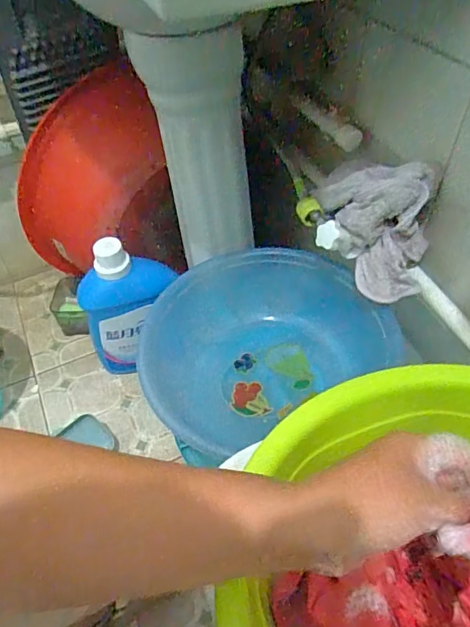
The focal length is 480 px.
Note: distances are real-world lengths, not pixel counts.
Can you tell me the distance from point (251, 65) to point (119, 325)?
18.63 inches

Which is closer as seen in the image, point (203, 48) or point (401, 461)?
point (401, 461)

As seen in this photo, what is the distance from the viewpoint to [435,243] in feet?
2.116

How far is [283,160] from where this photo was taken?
32.24 inches

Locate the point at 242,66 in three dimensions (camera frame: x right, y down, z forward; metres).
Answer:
(0.009, -0.325, 0.637)

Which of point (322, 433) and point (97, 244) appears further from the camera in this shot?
point (97, 244)

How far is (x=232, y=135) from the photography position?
0.757 m

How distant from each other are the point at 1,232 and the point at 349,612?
1003mm

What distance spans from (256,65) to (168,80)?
0.119m

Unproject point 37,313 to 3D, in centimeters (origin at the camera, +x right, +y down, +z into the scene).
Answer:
(-44.6, 0.1, 109.1)

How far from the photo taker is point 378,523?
25.7cm

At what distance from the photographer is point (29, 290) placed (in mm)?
1137

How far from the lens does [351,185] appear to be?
1.985 feet

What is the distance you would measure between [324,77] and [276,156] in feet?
0.488

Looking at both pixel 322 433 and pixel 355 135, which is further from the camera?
pixel 355 135

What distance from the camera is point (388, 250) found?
0.590 m

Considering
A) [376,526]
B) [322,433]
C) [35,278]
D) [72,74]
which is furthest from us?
[35,278]

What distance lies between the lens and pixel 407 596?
350 millimetres

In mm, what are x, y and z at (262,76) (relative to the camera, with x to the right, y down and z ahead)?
(38, -327, 667)

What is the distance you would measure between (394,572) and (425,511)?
131 mm

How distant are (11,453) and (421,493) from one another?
0.754 feet

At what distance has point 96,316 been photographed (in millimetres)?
855

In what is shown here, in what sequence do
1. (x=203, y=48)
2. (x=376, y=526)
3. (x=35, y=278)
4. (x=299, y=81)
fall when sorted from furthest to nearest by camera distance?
(x=35, y=278), (x=299, y=81), (x=203, y=48), (x=376, y=526)
